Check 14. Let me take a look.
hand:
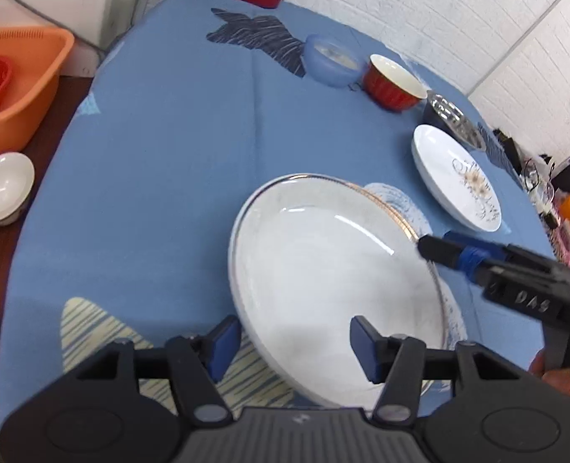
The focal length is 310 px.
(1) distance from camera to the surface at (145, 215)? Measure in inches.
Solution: 8
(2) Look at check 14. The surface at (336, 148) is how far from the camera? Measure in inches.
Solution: 13
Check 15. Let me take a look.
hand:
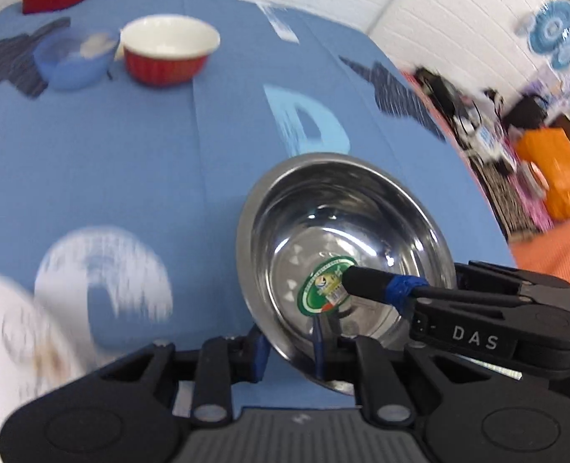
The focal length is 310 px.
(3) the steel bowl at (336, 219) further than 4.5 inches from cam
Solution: yes
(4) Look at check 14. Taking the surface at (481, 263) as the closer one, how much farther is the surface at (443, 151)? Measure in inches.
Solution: 10
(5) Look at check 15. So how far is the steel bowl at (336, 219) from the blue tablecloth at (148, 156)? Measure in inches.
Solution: 7
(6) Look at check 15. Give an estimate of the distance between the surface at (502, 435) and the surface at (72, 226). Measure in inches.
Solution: 10
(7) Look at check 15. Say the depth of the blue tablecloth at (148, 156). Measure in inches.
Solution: 10
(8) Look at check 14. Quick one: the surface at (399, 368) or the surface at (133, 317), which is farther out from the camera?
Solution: surface at (133, 317)
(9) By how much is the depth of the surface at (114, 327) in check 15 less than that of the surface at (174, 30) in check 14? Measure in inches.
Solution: 7
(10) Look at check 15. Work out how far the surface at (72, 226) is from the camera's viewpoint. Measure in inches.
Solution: 8
